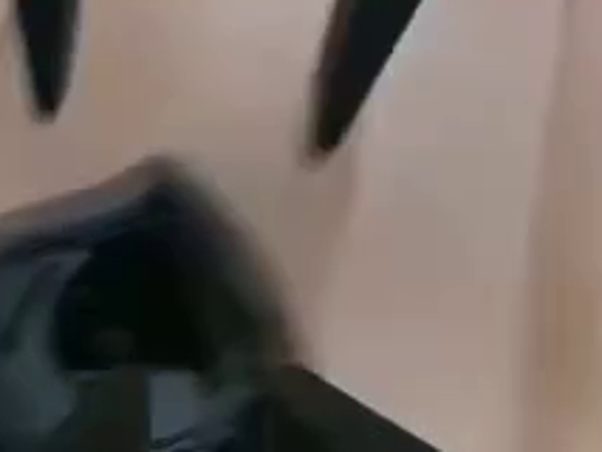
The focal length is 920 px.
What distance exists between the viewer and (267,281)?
20.0 centimetres

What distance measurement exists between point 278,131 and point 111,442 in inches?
5.70

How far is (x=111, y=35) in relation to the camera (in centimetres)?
22.3

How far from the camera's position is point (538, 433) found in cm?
19.6

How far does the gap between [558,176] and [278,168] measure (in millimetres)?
66

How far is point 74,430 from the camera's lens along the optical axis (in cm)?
8.2

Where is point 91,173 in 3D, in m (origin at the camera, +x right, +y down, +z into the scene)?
(-0.048, -0.012, 0.204)

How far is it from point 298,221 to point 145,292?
5.0cm

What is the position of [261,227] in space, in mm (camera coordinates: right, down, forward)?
(-10, 0, 206)

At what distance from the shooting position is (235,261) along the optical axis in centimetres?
19.4

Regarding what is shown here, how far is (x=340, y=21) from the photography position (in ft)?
0.519

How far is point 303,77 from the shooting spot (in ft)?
0.749

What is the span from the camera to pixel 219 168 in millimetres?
211

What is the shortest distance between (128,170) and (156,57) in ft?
0.110

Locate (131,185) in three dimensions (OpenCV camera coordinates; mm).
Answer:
(-39, -9, 204)

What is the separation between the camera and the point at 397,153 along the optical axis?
8.76 inches
